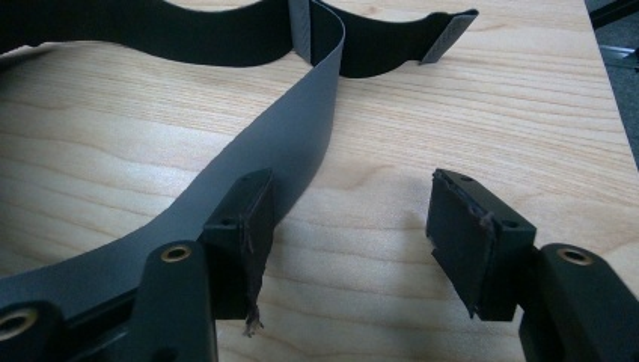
how far is pixel [398, 38] from pixel [359, 139] in real life
Options: 0.01 m | 0.03 m | 0.04 m | 0.02 m
0.04 m
If you stretched a string from pixel [62, 294] straight to pixel [389, 62], how long would it be?
Options: 0.08 m | 0.23 m | 0.14 m
0.14 m
What's nearer the camera in this picture, pixel [285, 213] or pixel [291, 53]?
Options: pixel [285, 213] | pixel [291, 53]
pixel [285, 213]
Is distance camera to pixel [398, 38] smaller than 0.3 m?
Options: Yes | No
Yes
Between pixel [523, 52] and pixel [285, 213], what's the distance?
Options: 0.07 m | 0.14 m
0.14 m
Between pixel [359, 139] and pixel [523, 52], which is further from where the shot was taken?
Options: pixel [359, 139] | pixel [523, 52]
pixel [523, 52]
